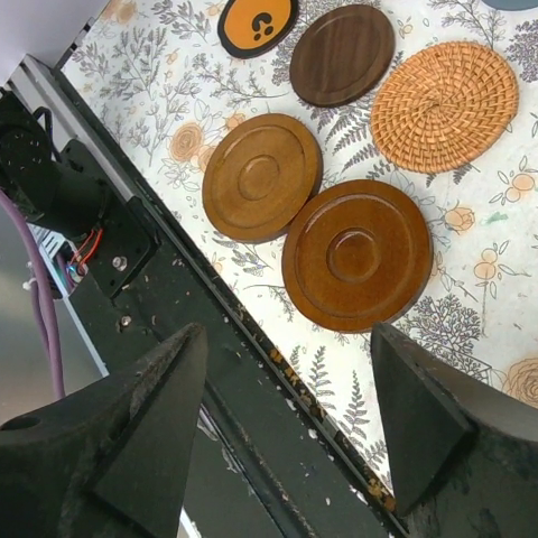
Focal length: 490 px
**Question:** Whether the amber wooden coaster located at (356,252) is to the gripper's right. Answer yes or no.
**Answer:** Yes.

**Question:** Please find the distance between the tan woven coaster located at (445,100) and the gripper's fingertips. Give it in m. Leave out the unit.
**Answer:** 0.254

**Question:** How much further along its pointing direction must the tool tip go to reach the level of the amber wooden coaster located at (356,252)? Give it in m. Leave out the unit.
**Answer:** 0.148

